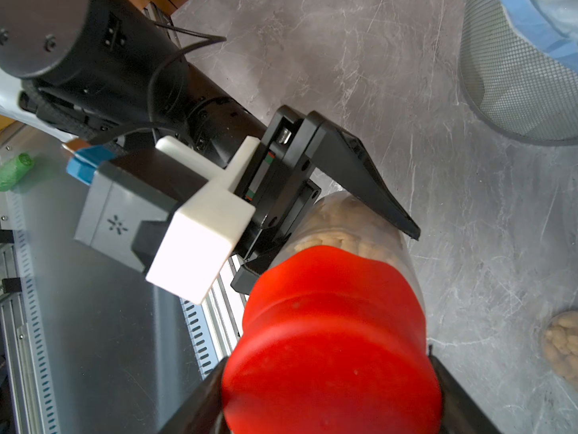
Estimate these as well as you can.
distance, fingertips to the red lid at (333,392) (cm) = 3.0
